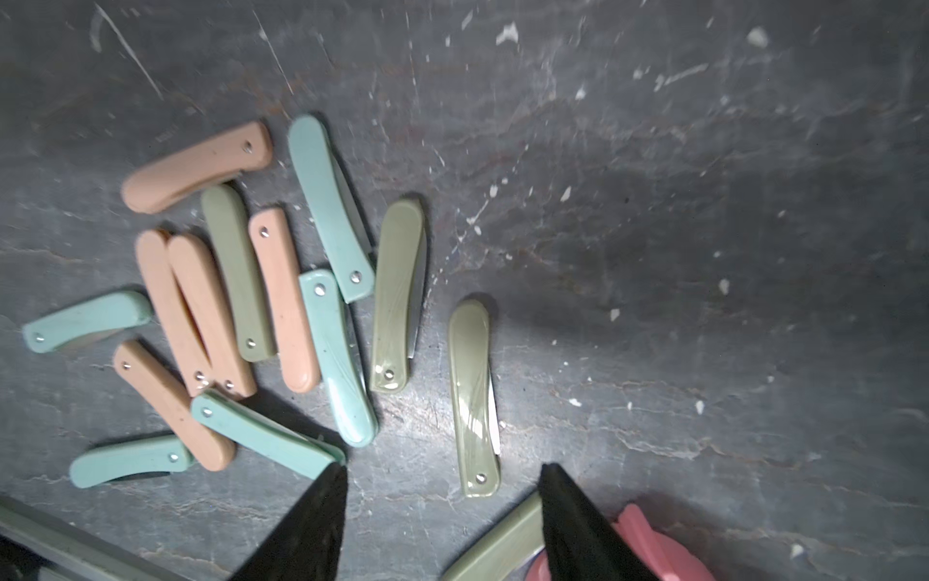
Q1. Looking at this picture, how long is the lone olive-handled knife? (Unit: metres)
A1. 0.105

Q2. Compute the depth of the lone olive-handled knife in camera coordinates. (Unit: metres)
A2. 0.182

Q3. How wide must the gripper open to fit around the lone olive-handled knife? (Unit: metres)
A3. 0.024

